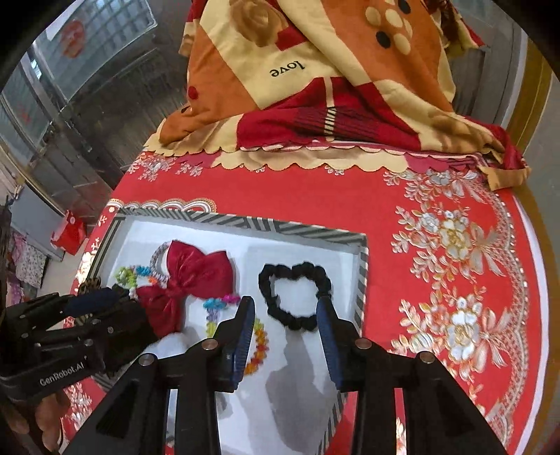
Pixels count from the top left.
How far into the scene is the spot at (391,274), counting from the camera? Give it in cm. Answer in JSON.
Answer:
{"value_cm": 18.7}
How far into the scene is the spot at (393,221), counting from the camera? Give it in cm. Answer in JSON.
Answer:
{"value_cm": 21.1}
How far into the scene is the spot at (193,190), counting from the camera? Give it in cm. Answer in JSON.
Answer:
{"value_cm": 28.2}
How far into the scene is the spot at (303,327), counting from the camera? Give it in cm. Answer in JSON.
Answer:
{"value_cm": 16.4}
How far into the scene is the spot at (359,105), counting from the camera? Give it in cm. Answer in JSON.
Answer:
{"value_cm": 27.0}
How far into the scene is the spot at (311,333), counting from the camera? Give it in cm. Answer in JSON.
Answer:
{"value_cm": 17.2}
